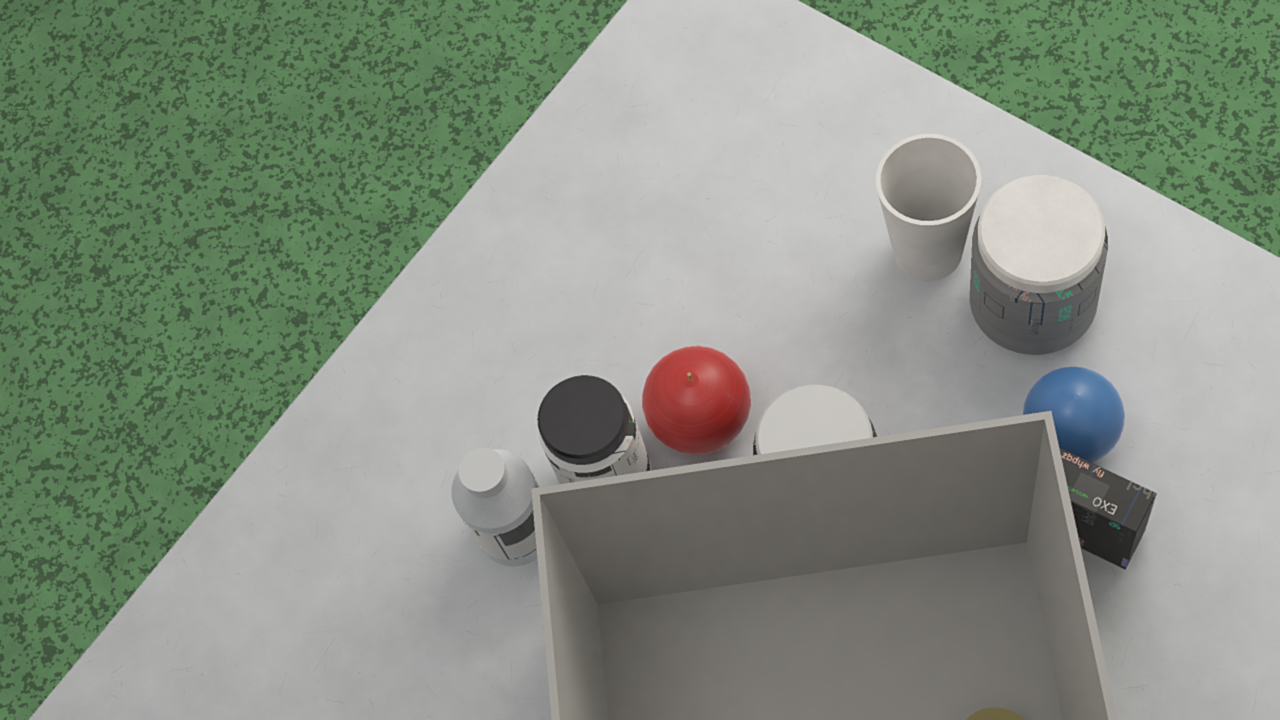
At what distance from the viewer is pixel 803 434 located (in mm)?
1217

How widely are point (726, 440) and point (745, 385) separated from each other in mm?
40

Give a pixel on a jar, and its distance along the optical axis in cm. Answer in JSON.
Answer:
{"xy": [590, 431], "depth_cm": 124.2}

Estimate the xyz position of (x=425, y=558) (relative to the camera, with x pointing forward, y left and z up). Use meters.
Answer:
(1.346, 0.149, -0.138)

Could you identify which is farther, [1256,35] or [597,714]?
[1256,35]

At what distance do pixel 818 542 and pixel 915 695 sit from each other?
12.0cm

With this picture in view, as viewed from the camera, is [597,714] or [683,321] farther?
[683,321]

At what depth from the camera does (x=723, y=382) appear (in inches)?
51.19

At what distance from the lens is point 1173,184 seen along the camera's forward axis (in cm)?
205.5

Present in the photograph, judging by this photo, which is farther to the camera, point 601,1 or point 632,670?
point 601,1

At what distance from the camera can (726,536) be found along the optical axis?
1.216 m

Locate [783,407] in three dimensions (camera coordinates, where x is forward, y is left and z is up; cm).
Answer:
(122.6, -9.1, -3.0)

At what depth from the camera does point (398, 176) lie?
218.9cm

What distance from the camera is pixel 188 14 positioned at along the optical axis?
7.617ft

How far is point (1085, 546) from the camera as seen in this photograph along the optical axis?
4.192 ft

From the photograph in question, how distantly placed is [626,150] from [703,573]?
35.4 centimetres

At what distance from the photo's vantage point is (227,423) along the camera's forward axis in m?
2.090

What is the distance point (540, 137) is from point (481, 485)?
1.130 ft
